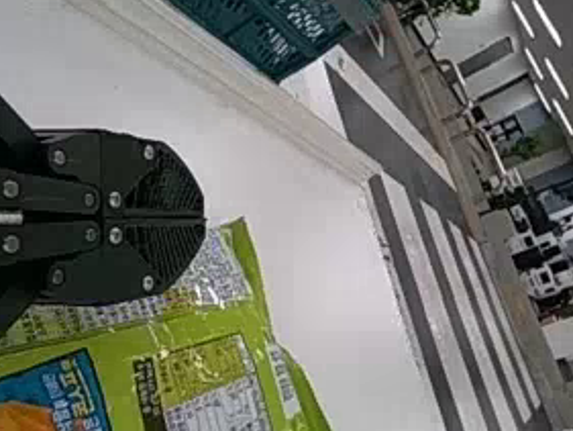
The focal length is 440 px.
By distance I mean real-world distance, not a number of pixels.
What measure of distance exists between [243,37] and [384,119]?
13.769 feet

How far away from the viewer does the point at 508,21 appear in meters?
11.549

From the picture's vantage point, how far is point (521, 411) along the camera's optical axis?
4115mm

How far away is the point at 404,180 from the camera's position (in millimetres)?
4104

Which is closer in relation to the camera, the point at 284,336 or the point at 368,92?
the point at 284,336

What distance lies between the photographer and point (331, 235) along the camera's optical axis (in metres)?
0.515

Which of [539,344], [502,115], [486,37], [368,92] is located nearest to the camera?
[368,92]

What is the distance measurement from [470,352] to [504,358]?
138.7 centimetres

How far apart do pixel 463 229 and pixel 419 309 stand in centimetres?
308.0

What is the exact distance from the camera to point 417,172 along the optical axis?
4.650m

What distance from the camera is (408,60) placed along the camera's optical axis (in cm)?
734.8

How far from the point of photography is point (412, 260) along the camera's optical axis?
327.7cm

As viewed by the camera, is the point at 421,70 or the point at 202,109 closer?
the point at 202,109

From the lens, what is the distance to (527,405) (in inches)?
176.16

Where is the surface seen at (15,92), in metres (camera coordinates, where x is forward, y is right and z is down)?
(0.274, -0.154, -0.071)

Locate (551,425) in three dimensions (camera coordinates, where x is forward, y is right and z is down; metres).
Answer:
(5.136, 3.301, 2.634)

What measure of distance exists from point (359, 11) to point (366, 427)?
420mm
